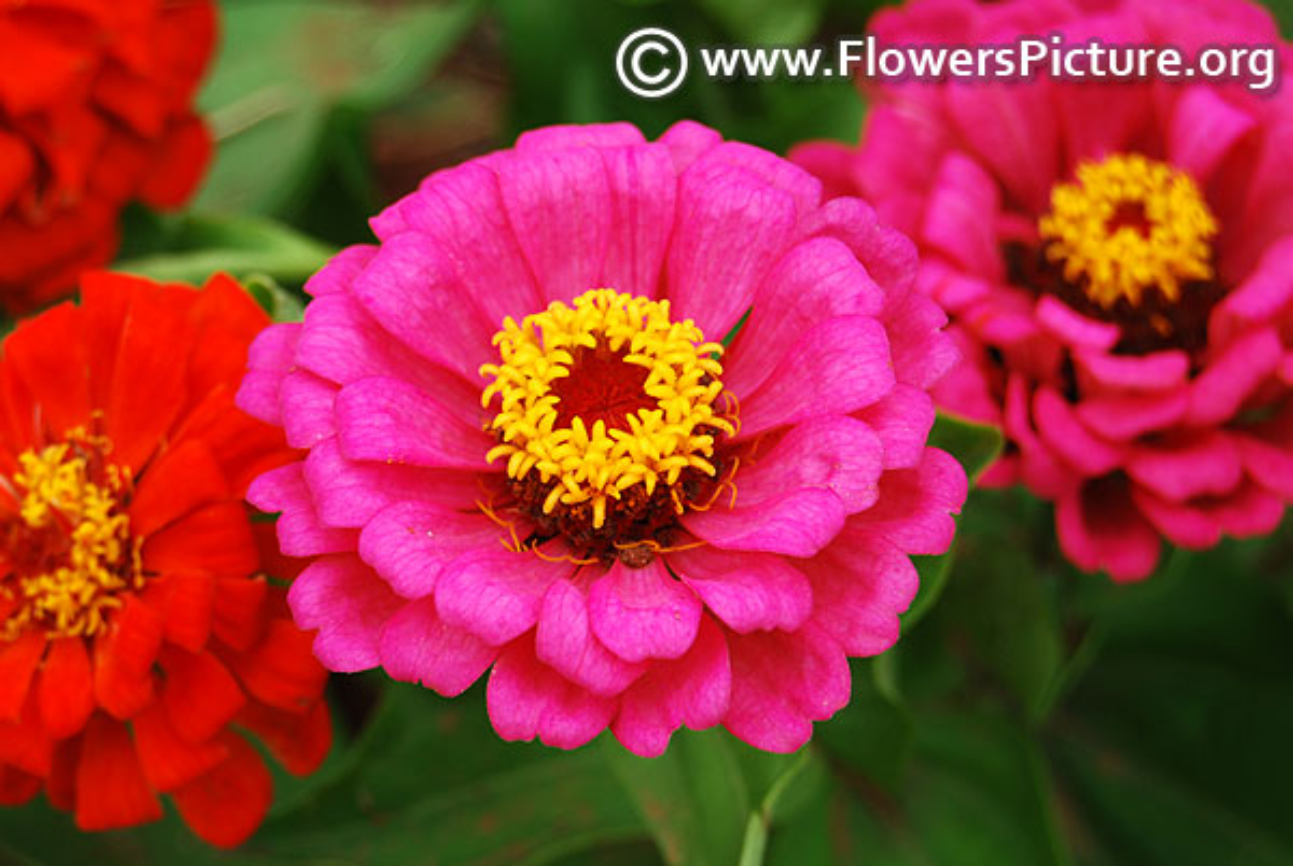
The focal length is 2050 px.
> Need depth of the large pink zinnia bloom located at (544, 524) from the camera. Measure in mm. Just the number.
232
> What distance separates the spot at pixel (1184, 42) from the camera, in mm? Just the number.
273
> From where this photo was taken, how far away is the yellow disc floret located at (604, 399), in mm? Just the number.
235
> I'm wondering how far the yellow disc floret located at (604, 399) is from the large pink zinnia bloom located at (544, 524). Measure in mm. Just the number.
16
